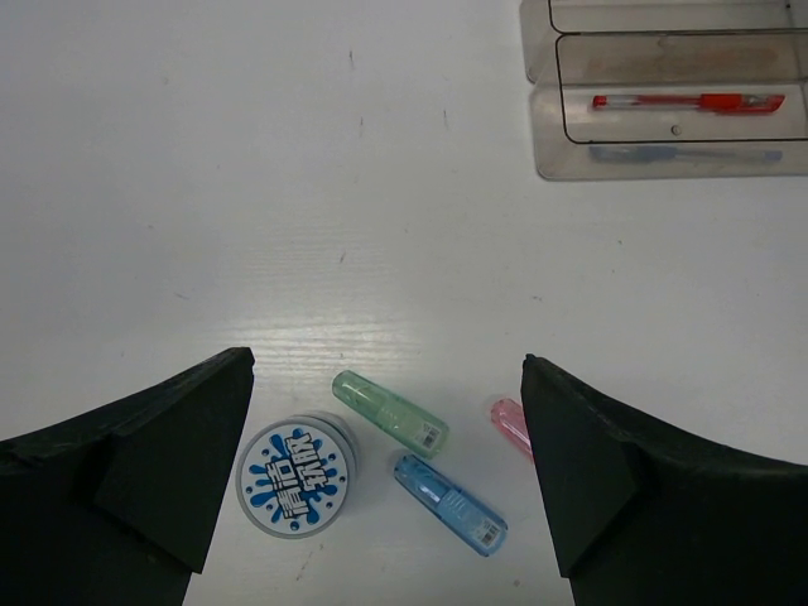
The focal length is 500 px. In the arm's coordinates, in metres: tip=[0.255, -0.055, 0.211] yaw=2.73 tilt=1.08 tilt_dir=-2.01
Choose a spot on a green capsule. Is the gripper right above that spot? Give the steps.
Green capsule: pixel (417, 428)
Where the gripper would land: (379, 386)
Gap right in the image ≈ 0.025 m
Gap up in the image ≈ -0.028 m
Image right, in the arm's axes = (cos(yaw), sin(yaw)) = (cos(2.73), sin(2.73)) = (-0.916, 0.400)
Image up, in the arm's axes = (-sin(yaw), cos(yaw)) = (-0.400, -0.916)
Move = gap right × image right + gap up × image up = 0.025 × (-0.916, 0.400) + (-0.028) × (-0.400, -0.916) = (-0.012, 0.036) m
Target = tip + move = (0.255, -0.055) + (-0.012, 0.036) = (0.243, -0.019) m
Distance to move = √((-0.012)² + 0.036²) = 0.038 m
Lined up (within 0.02 m)? 0.038 ≥ 0.02, so no
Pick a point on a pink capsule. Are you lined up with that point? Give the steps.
Pink capsule: pixel (506, 413)
Where the gripper would land: (379, 386)
Gap right in the image ≈ 0.087 m
Gap up in the image ≈ -0.018 m
Image right, in the arm's axes = (cos(yaw), sin(yaw)) = (cos(2.73), sin(2.73)) = (-0.916, 0.400)
Image up, in the arm's axes = (-sin(yaw), cos(yaw)) = (-0.400, -0.916)
Move = gap right × image right + gap up × image up = 0.087 × (-0.916, 0.400) + (-0.018) × (-0.400, -0.916) = (-0.072, 0.051) m
Target = tip + move = (0.255, -0.055) + (-0.072, 0.051) = (0.183, -0.004) m
Distance to move = √((-0.072)² + 0.051²) = 0.088 m
Lined up (within 0.02 m)? 0.088 ≥ 0.02, so no
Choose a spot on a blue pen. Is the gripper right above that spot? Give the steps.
Blue pen: pixel (470, 518)
Where the gripper would land: (379, 386)
Gap right in the image ≈ 0.061 m
Gap up in the image ≈ -0.085 m
Image right, in the arm's axes = (cos(yaw), sin(yaw)) = (cos(2.73), sin(2.73)) = (-0.916, 0.400)
Image up, in the arm's axes = (-sin(yaw), cos(yaw)) = (-0.400, -0.916)
Move = gap right × image right + gap up × image up = 0.061 × (-0.916, 0.400) + (-0.085) × (-0.400, -0.916) = (-0.022, 0.102) m
Target = tip + move = (0.255, -0.055) + (-0.022, 0.102) = (0.233, 0.047) m
Distance to move = √((-0.022)² + 0.102²) = 0.104 m
Lined up (within 0.02 m)? 0.104 ≥ 0.02, so no
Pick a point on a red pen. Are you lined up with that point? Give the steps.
Red pen: pixel (730, 104)
Where the gripper would land: (379, 386)
Gap right in the image ≈ 0.268 m
Gap up in the image ≈ 0.218 m
Image right, in the arm's axes = (cos(yaw), sin(yaw)) = (cos(2.73), sin(2.73)) = (-0.916, 0.400)
Image up, in the arm's axes = (-sin(yaw), cos(yaw)) = (-0.400, -0.916)
Move = gap right × image right + gap up × image up = 0.268 × (-0.916, 0.400) + 0.218 × (-0.400, -0.916) = (-0.333, -0.092) m
Target = tip + move = (0.255, -0.055) + (-0.333, -0.092) = (-0.078, -0.147) m
Distance to move = √((-0.333)² + (-0.092)²) = 0.345 m
Lined up (within 0.02 m)? 0.345 ≥ 0.02, so no
